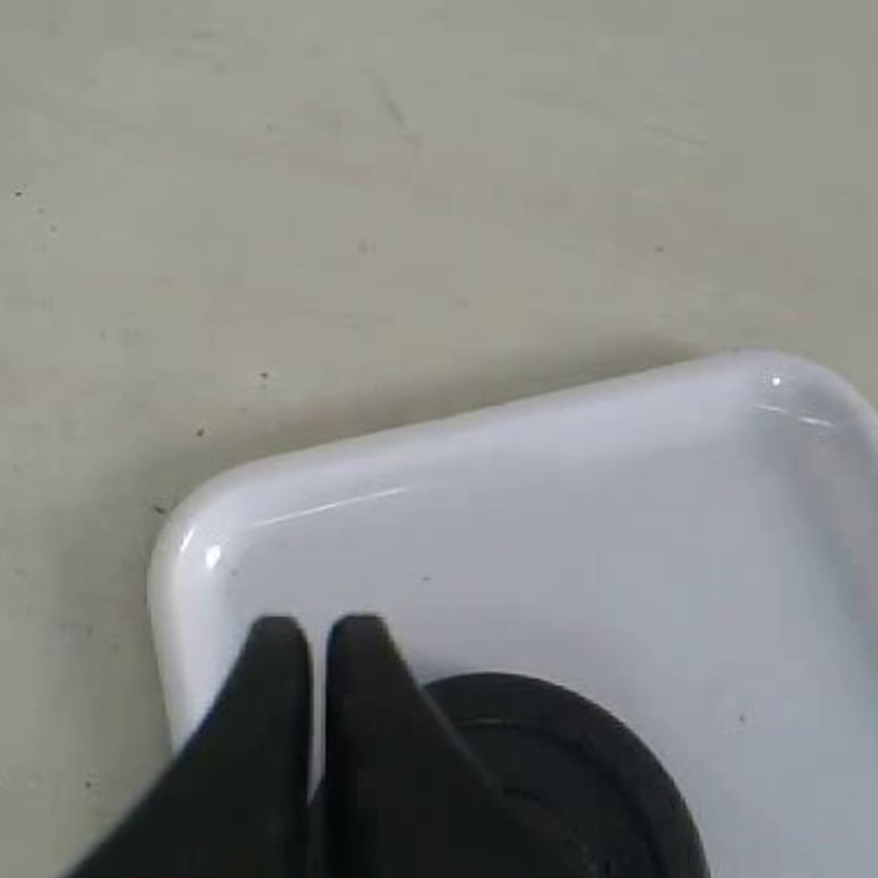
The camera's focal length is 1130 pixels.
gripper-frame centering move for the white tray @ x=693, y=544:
9.4 centimeters right, 6.7 centimeters down.
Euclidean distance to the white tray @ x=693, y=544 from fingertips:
19.5 centimeters.
